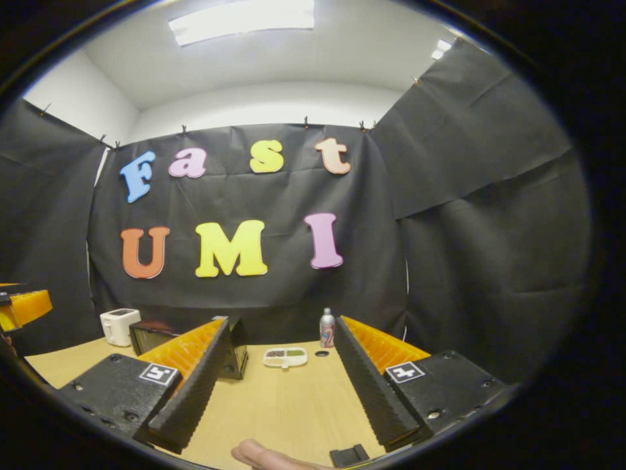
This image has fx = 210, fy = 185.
* **the spot at pixel [294, 190] observed depth:** 105.0 centimetres
* **which nearer the spot at pixel [187, 140] vs the spot at pixel [260, 383]:** The spot at pixel [260, 383]
* **the spot at pixel [413, 222] depth:** 97.8 centimetres
* **the spot at pixel [191, 335] camera distance:** 10.5 centimetres
* **distance from the spot at pixel [356, 97] to the spot at pixel [422, 294]:** 210.7 centimetres
